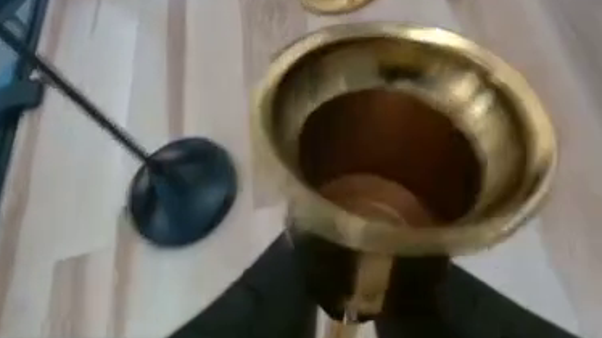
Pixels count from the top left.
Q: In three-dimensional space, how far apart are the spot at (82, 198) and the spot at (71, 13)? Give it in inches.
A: They're about 8.0 in apart.
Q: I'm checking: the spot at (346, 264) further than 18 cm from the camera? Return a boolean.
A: false
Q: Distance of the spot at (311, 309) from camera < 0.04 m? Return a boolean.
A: false
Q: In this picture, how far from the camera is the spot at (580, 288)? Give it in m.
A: About 0.214 m from the camera.
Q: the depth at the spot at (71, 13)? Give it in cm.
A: 44.9 cm, roughly.
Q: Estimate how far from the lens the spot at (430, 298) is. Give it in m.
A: Maybe 0.071 m.
